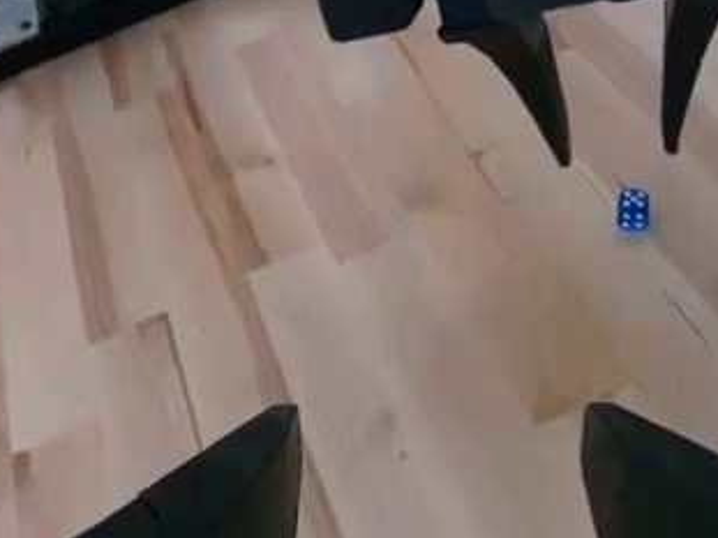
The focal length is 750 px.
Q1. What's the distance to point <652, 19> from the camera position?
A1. 43.3 cm

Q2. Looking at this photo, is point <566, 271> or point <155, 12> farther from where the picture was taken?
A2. Point <155, 12>

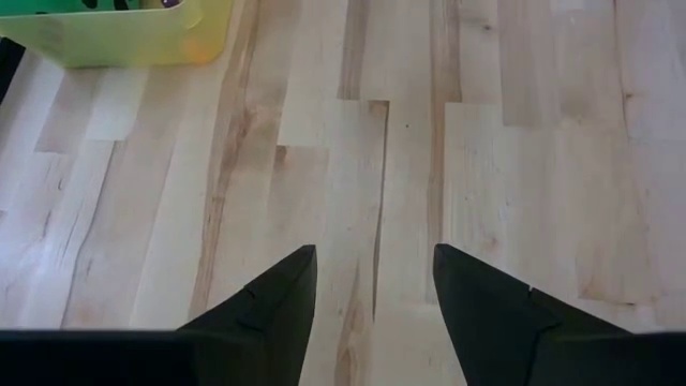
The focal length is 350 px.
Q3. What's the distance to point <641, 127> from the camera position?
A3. 25.2 cm

